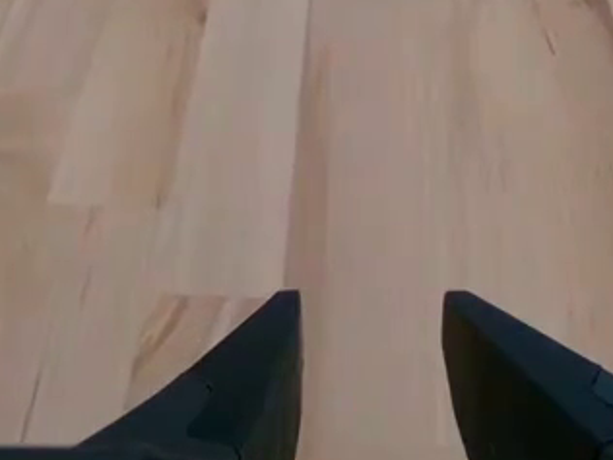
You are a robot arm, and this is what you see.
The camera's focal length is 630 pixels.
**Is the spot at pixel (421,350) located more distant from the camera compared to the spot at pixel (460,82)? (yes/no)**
No.

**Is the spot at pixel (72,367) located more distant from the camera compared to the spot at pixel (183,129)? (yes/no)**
No.

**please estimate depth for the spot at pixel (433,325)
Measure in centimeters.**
20.9 cm.

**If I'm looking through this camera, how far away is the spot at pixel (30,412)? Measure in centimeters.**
19.9 cm.

